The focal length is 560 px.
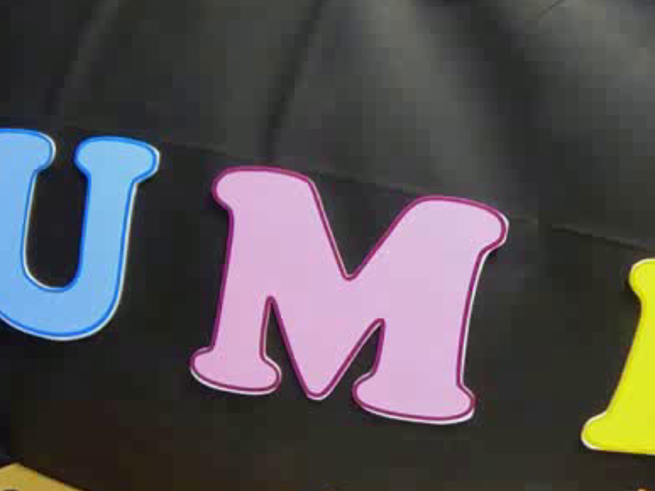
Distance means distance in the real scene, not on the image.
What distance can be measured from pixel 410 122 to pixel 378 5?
19.9cm

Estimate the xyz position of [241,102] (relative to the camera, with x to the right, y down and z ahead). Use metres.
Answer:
(-0.125, -0.216, 0.712)

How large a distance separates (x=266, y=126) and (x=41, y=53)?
15.43 inches

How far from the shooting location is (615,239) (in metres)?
0.63

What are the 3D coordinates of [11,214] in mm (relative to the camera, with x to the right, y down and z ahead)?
(-491, -56, 726)

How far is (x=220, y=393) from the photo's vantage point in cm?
72.1

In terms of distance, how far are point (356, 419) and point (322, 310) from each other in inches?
6.88

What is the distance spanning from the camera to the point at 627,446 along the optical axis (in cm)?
62.8

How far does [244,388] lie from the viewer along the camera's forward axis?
0.70 m

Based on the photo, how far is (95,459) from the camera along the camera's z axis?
755 mm

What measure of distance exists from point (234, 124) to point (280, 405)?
43.0 cm

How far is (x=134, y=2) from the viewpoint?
2.319ft

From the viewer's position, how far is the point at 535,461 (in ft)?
2.20

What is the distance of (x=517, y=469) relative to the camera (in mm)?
676
